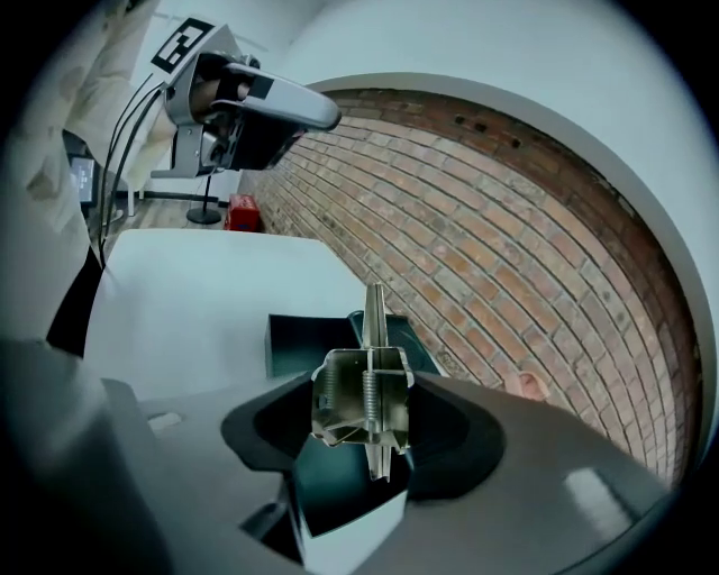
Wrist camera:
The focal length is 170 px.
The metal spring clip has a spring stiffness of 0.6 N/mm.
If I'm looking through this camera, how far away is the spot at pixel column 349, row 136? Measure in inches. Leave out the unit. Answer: 25.5
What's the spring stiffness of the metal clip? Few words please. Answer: 0.6 N/mm
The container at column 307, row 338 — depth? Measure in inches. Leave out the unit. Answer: 10.1
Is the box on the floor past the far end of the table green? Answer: No, the box on the floor there is red.
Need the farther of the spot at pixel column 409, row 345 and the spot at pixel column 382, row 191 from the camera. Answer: spot at pixel column 382, row 191
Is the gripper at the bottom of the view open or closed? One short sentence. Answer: It's closed on a metal clip with a spring.
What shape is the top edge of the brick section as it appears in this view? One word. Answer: Curved
